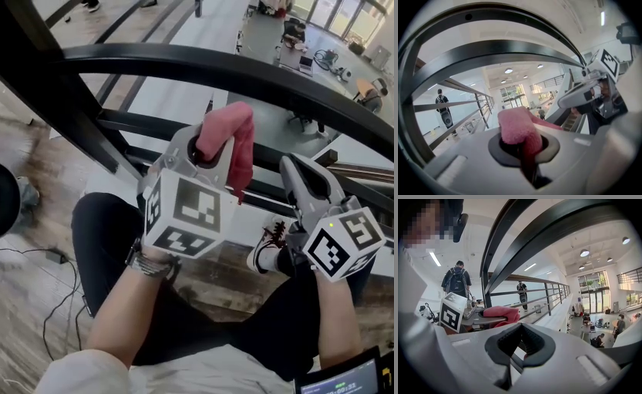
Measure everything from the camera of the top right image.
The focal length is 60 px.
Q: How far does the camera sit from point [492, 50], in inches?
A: Approx. 2.5 in.
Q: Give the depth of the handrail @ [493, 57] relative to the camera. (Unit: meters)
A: Approx. 0.073 m.
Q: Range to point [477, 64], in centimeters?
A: Approx. 7.0 cm.
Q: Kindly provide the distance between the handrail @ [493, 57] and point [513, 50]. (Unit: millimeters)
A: Approx. 33 mm.
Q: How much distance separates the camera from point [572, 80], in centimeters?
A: Approx. 356.4 cm.
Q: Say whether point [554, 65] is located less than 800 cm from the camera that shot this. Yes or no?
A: Yes.
